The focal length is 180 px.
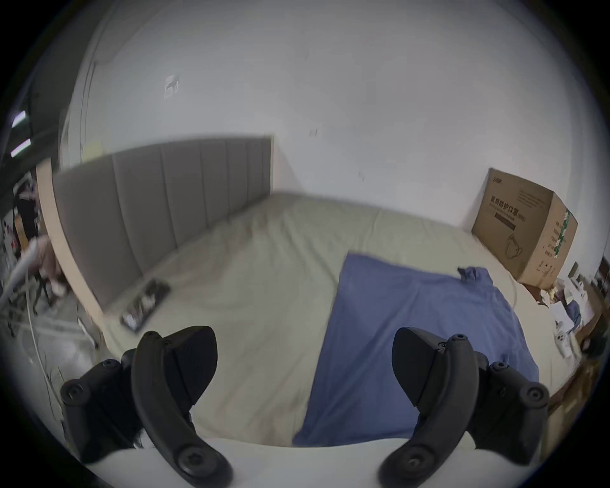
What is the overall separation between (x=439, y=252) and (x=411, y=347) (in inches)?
29.84

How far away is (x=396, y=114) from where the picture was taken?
0.792 meters

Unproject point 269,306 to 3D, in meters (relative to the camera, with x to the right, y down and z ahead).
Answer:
(-0.077, 0.135, 0.374)

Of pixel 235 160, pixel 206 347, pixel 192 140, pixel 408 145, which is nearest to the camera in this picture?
pixel 206 347

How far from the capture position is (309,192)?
117.0cm

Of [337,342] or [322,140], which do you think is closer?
[337,342]

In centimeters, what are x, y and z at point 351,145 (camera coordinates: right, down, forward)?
(27.5, -60.1, 96.0)

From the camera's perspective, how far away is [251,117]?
992mm

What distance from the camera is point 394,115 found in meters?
0.800

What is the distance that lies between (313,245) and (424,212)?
90.6 cm

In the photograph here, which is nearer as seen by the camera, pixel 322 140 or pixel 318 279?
pixel 318 279

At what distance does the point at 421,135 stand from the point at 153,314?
1420 millimetres

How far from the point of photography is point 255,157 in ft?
2.856

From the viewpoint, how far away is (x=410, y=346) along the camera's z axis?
72 mm

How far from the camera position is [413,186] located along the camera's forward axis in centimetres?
97.4

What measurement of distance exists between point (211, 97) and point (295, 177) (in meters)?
0.958

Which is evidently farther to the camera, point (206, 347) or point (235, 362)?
point (235, 362)

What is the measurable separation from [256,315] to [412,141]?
46.46 inches

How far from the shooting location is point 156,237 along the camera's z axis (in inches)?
16.26

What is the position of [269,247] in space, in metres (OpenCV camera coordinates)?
(-0.114, 0.010, 0.571)

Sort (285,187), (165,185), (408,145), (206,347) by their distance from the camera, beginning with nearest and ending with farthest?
(206,347)
(165,185)
(408,145)
(285,187)

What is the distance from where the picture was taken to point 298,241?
2.021ft

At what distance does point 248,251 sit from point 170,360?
20.45 inches
